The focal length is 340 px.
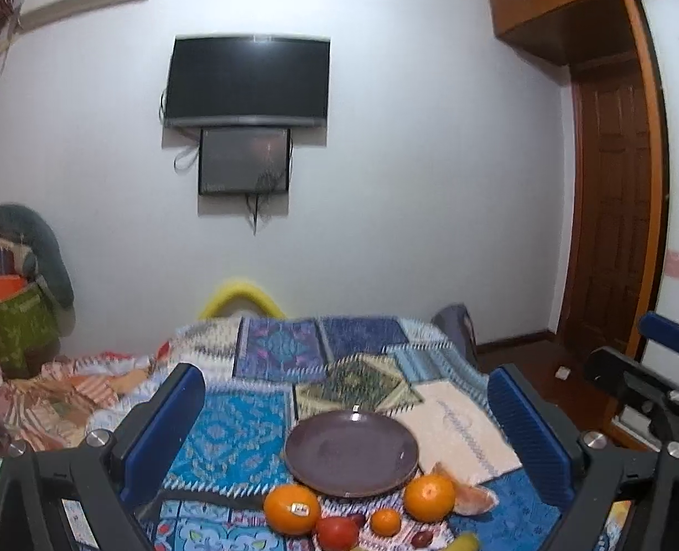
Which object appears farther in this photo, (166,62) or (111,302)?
(111,302)

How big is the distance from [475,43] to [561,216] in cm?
129.0

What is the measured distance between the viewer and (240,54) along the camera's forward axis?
1224mm

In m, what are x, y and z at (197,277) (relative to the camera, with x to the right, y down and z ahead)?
(-0.647, 0.012, 1.462)

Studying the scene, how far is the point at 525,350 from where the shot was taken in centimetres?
201.6

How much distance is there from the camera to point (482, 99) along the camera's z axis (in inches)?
64.21

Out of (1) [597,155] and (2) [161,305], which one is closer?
(2) [161,305]

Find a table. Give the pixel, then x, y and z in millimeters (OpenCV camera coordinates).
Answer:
[257,354], at (-184, 176, 729)

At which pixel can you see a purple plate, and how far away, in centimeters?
[351, 450], 46.2 centimeters

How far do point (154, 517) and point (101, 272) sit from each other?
1392mm

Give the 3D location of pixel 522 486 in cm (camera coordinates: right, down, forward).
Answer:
(25.4, 30.0, 35.9)

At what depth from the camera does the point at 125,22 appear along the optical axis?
1066 mm

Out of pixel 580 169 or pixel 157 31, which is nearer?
pixel 157 31

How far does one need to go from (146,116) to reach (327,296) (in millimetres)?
1225

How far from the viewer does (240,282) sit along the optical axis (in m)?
1.518

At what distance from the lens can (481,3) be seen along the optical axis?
1.486 metres

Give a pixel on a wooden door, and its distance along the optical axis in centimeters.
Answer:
[617, 200], 151.1 centimeters

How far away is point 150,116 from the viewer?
1.240 metres

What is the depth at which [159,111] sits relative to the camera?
1.247 meters

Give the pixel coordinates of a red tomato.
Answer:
(337, 533)

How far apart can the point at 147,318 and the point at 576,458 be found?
1.688 metres
